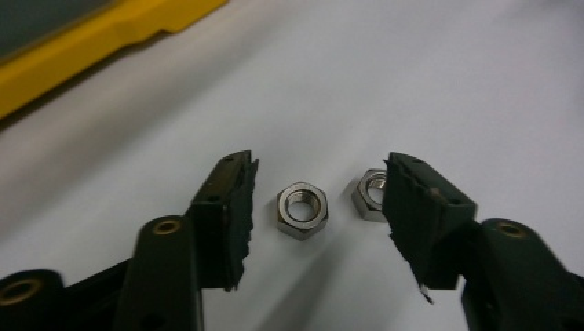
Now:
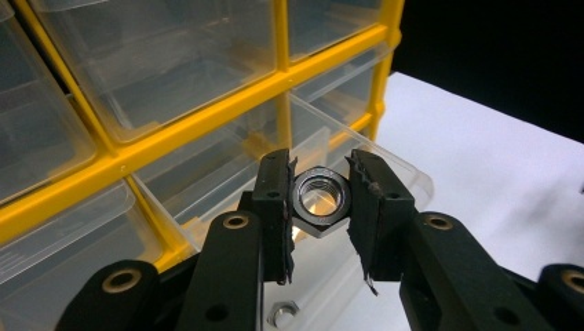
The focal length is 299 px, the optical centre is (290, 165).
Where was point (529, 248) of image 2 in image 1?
[555, 33]
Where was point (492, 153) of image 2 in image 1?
out of view
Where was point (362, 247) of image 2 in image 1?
on the gripper
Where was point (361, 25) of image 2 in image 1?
out of view
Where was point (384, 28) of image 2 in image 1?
out of view
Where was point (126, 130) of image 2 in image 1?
out of view
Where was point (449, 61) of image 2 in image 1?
out of view
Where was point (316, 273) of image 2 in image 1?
[186, 85]
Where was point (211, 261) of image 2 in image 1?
on the gripper
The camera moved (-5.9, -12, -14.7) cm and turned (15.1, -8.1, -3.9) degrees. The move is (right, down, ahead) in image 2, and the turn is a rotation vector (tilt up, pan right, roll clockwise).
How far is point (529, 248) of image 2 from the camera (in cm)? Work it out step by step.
Match in image 1: (555, 33)
Lens distortion: small
Corrected for the turn = (555, 33) rotated by (-15.1, 8.1, 3.9) degrees = (623, 127)
Parallax in y = 127 - 248 = -121 px
Pixels from centre = 127 - 165 = -38 px
Depth = (focal length × move down - pixels from centre × move ahead) / parallax = (299 × (-12) - (-38) × (-14.7)) / (-121) = (-3588 - 558.6) / (-121) = -4146.6 / (-121) = 34.3 cm
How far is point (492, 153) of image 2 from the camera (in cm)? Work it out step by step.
Match in image 1: out of view, so can't triangulate
Depth ≈ 44.3 cm
